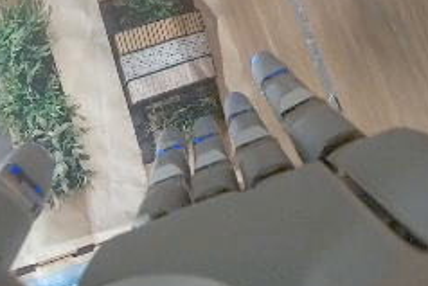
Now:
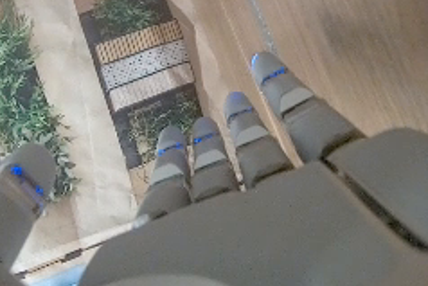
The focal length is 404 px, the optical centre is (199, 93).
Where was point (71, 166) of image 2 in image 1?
[85, 158]
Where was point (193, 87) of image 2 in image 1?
[214, 81]
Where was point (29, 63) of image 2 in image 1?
[46, 50]
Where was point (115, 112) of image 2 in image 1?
[133, 104]
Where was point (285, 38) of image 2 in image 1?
[325, 33]
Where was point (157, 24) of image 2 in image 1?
[179, 14]
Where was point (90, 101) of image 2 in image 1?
[108, 92]
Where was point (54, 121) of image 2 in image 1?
[70, 111]
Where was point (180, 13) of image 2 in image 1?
[203, 4]
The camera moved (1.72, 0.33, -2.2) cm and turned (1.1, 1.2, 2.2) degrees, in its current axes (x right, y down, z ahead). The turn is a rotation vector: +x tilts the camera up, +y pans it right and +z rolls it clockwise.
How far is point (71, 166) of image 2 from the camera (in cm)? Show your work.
In image 1: (85, 158)
Lens distortion: small, but non-square pixels can throw off triangulation
Depth by eye ≈ 53.9 cm
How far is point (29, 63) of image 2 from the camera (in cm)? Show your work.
In image 1: (46, 50)
Lens distortion: small
Corrected for the turn = (46, 50) rotated by (-1.1, -1.2, -2.2) degrees = (35, 64)
Parallax in x = 35 - 29 = 6 px, too small to triangulate
Depth by eye ≈ 54.1 cm
